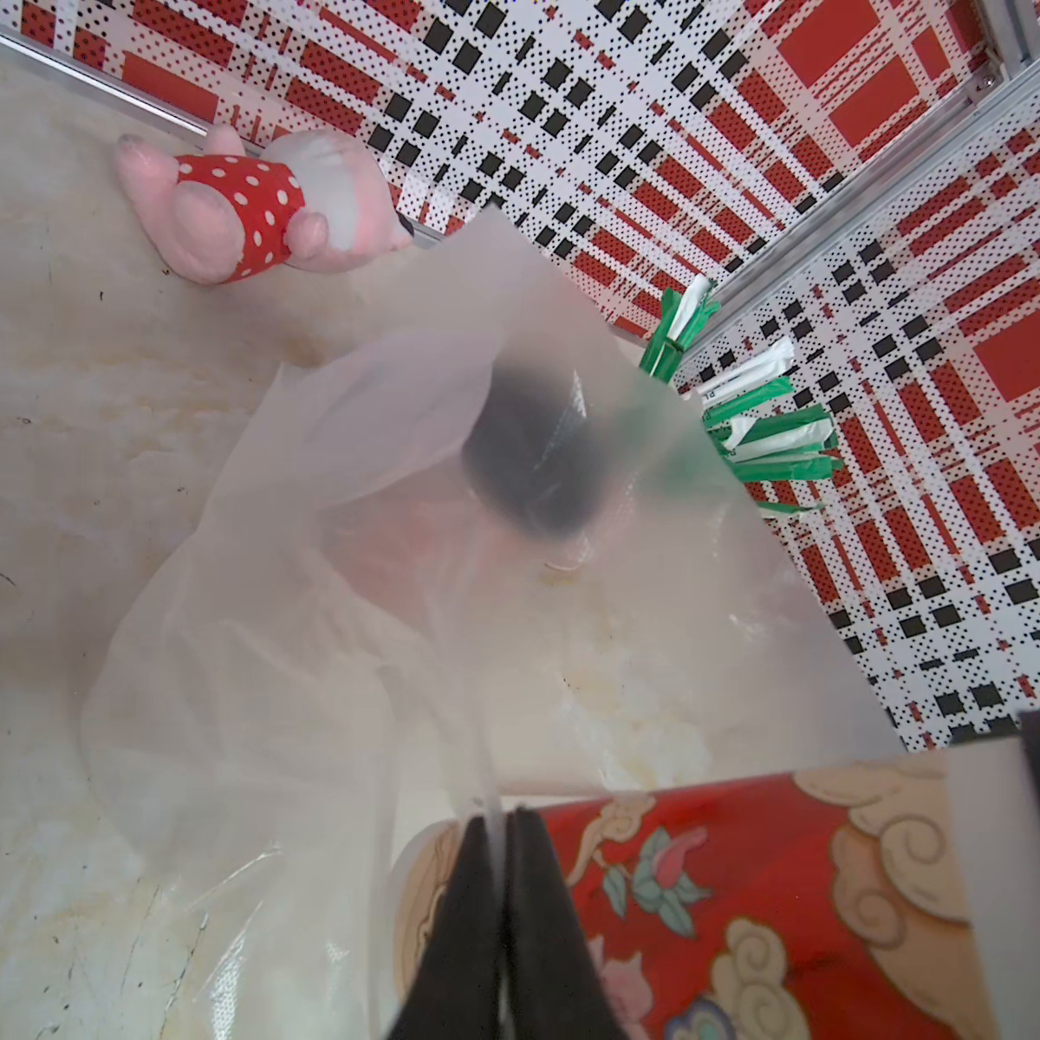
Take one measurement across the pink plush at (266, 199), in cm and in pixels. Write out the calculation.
Physical span ≈ 16.8 cm
Opposite edges: (136, 212), (388, 188)
Span in the image = √((388 - 136)² + (212 - 188)²) = 253 px
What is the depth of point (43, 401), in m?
0.307
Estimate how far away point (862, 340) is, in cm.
69.9
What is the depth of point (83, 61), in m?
0.447
